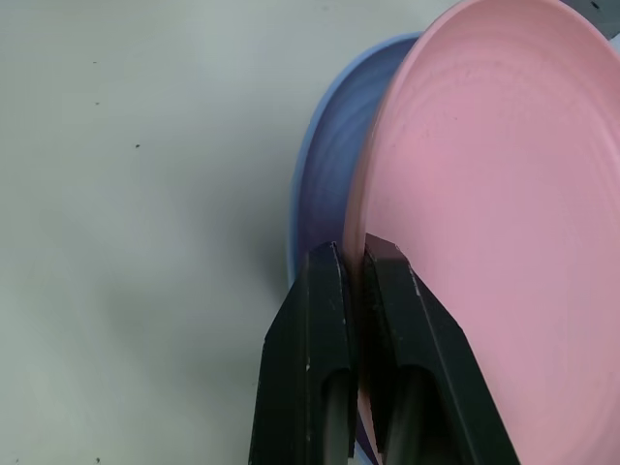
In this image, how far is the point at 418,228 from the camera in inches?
5.03

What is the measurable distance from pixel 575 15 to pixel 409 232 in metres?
0.125

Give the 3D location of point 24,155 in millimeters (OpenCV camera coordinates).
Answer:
(-107, -29, 142)

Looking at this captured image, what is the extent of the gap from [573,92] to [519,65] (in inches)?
1.52

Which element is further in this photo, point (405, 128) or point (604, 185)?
point (604, 185)

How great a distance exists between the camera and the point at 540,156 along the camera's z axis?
17.3cm

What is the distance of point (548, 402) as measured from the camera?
15.3cm

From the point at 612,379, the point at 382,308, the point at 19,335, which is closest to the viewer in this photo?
the point at 382,308

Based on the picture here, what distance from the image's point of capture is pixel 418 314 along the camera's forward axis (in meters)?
0.067

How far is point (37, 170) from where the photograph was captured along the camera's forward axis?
0.142 meters

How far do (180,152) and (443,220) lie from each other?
116 millimetres

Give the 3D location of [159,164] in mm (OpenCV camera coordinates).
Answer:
(-64, -30, 164)

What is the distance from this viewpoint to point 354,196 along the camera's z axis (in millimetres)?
87

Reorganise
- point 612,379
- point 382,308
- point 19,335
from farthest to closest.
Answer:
point 612,379, point 19,335, point 382,308

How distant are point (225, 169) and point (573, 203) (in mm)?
168

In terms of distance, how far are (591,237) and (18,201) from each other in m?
0.250

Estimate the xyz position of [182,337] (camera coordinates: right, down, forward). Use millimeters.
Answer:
(-47, 40, 144)

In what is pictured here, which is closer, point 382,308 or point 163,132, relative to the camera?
point 382,308

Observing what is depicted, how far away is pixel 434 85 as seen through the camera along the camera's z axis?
0.445ft

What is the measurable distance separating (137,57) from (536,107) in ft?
0.613

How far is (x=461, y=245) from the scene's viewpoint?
5.47 inches

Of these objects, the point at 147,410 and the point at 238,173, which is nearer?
the point at 147,410

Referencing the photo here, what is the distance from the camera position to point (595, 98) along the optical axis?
0.582ft
